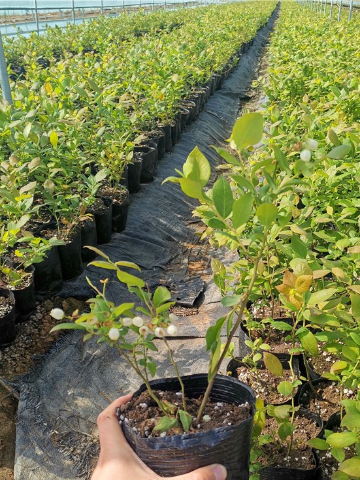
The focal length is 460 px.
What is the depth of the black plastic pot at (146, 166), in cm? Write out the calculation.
Edges: (143, 145), (150, 182)
Physical size: about 18.0 cm
Apparent size = sqrt((150 - 143)^2 + (182 - 145)^2) = 38 px
Depth = focal length * physical size / apparent size = 460 * 18.0 / 38 = 217.9 cm
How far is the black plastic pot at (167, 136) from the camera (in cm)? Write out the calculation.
Edges: (165, 125), (170, 151)
Physical size: about 15.9 cm
Apparent size = sqrt((170 - 165)^2 + (151 - 125)^2) = 26 px
Depth = focal length * physical size / apparent size = 460 * 15.9 / 26 = 281.3 cm
